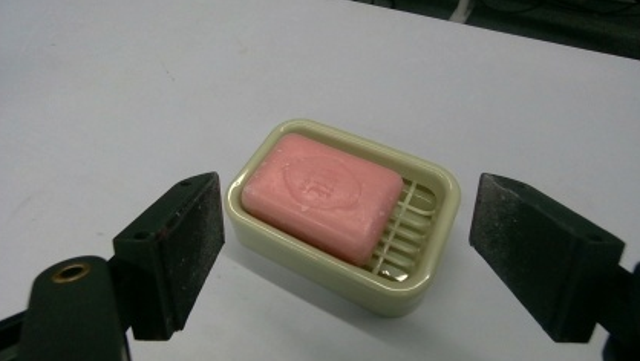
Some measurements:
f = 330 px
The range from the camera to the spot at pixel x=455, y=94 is 10.7 in.
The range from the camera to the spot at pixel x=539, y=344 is 6.6 in.
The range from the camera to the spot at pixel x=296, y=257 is 7.0 in.
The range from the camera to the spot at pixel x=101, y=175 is 9.7 in.
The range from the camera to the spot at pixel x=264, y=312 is 7.3 in.
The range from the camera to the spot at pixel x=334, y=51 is 12.3 in.
